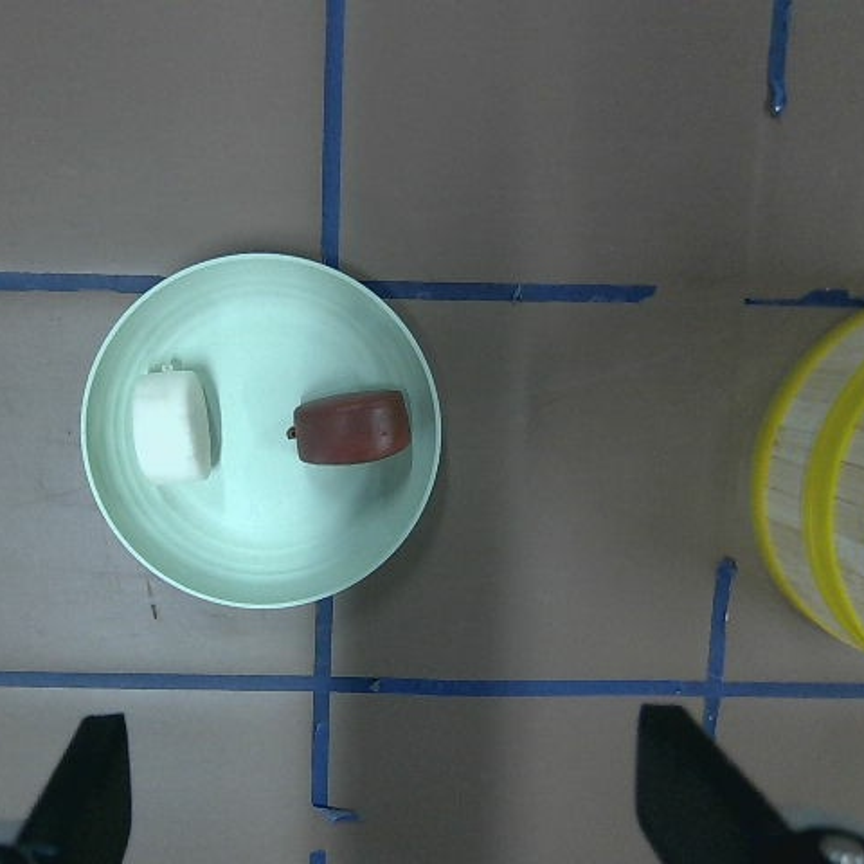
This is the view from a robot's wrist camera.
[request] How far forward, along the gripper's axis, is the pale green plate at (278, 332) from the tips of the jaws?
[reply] 13 in or so.
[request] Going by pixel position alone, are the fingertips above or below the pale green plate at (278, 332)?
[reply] In the image, the fingertips are below the pale green plate at (278, 332).
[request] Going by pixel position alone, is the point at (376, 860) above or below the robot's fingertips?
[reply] In the frame, the point at (376, 860) is below the robot's fingertips.
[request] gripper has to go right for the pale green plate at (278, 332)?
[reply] no
